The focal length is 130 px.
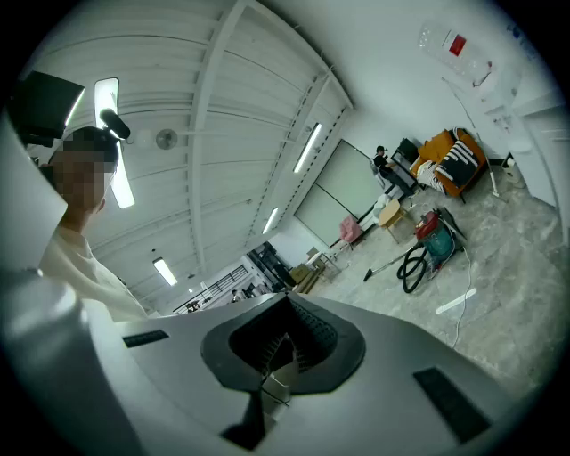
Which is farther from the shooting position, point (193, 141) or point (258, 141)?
point (258, 141)

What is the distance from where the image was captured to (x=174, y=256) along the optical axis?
2.345 meters

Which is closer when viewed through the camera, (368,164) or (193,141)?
(193,141)

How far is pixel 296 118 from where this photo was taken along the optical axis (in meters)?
2.206

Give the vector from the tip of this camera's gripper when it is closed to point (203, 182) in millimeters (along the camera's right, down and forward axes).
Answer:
(-1271, -779, 1755)

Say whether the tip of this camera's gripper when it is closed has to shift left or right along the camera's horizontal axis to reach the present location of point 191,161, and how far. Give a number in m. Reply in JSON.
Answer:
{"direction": "left", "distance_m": 1.116}

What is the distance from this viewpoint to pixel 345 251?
4576 millimetres

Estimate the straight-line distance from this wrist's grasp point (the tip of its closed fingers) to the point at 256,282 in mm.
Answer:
6696

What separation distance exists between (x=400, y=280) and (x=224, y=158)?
115.43 inches

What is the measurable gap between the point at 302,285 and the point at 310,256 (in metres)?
1.574

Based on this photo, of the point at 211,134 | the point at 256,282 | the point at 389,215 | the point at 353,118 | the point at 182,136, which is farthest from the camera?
the point at 256,282

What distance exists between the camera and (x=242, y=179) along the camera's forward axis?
252.0cm

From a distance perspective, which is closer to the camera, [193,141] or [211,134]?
[193,141]

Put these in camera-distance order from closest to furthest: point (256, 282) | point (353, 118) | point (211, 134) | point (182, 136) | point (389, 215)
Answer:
point (182, 136) < point (211, 134) < point (389, 215) < point (353, 118) < point (256, 282)

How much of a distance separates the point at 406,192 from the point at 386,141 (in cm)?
150.7

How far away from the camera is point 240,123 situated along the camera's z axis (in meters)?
1.588

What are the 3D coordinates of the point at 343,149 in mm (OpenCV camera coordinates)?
(1851, -2532, 3745)

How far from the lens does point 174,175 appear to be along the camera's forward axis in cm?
140.3

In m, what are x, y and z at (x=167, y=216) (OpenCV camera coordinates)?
(-1.848, -0.183, 1.726)

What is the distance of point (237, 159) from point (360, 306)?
293.0 cm

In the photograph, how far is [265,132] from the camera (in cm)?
204.4

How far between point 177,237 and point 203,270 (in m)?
1.717

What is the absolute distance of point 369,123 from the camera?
2.805 meters

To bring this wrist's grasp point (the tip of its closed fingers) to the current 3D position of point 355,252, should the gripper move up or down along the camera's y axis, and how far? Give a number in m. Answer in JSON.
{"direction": "down", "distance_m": 0.647}

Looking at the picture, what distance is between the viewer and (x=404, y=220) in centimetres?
221.5

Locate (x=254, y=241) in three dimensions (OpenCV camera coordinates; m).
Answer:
(-1.184, 0.510, 5.058)

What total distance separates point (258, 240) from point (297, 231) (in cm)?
173.7
